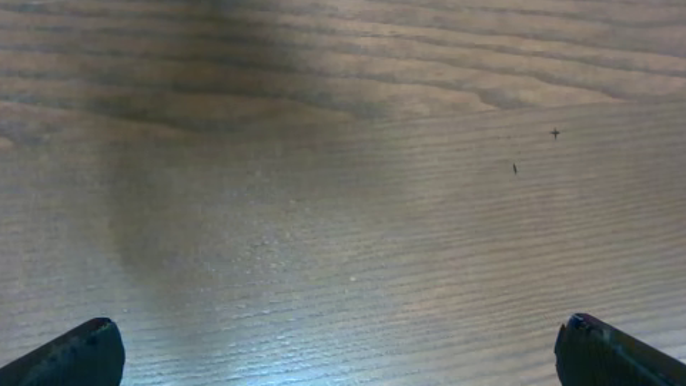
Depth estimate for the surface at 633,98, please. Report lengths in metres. Approximately 0.302 metres.
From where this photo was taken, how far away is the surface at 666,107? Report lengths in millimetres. About 309 millimetres.
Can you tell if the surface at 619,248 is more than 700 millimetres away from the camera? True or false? False.
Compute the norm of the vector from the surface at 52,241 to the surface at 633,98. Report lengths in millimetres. Straight line: 346 millimetres.
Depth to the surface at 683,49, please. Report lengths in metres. Roughly 0.320 metres.
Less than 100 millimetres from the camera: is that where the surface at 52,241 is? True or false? False.
